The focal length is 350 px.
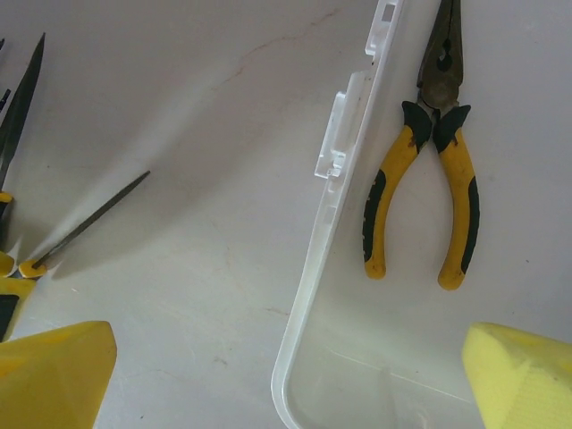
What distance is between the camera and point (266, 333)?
0.219m

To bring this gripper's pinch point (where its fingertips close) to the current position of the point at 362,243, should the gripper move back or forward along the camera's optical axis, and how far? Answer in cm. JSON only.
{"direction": "forward", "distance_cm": 10.7}

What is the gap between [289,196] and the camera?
0.212 m

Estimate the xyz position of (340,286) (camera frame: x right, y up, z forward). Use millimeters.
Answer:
(33, -42, 206)

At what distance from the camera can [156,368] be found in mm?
236

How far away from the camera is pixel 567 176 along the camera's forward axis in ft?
0.583

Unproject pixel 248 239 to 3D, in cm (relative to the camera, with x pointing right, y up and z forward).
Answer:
(-2.3, -1.5, 21.9)

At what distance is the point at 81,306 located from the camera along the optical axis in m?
0.247

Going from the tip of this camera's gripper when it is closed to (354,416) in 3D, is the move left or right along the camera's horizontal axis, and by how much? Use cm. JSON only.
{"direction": "right", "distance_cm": 3.1}

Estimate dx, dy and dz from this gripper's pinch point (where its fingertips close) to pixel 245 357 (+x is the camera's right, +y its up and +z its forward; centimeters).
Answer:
(-2.6, -5.8, 12.9)

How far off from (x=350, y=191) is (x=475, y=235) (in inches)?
2.69

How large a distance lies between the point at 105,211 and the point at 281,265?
0.127 meters

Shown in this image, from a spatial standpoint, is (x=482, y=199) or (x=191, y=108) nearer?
(x=482, y=199)

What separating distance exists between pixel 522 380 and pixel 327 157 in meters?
0.151

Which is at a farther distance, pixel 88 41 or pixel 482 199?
pixel 88 41

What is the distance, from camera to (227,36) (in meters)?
0.217

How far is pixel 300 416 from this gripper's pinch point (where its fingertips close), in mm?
73

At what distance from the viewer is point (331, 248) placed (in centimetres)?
20.6

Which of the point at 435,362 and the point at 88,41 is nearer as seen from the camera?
the point at 435,362

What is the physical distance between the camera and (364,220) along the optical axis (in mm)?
195

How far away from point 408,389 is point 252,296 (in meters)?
0.105

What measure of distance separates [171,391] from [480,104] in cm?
25.8

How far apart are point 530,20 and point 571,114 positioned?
0.174ft

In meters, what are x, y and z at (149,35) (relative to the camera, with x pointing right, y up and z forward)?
(-0.088, 0.117, 0.228)

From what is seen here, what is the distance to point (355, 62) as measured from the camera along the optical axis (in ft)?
0.660
